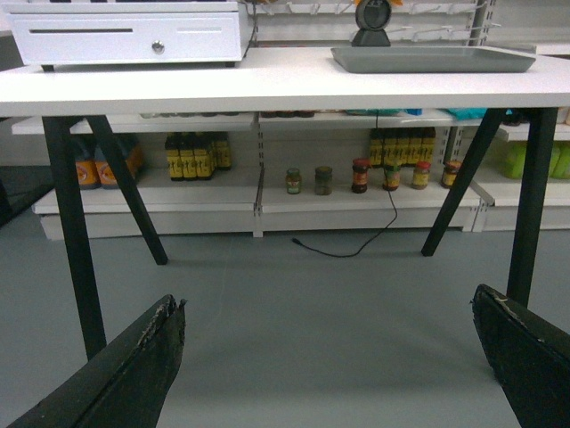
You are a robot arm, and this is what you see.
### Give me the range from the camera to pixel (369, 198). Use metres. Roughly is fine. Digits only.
1.5

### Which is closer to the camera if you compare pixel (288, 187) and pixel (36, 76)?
pixel (36, 76)

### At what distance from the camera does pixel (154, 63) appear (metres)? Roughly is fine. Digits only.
0.7

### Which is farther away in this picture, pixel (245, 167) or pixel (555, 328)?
pixel (245, 167)

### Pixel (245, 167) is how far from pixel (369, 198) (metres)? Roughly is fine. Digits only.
0.6

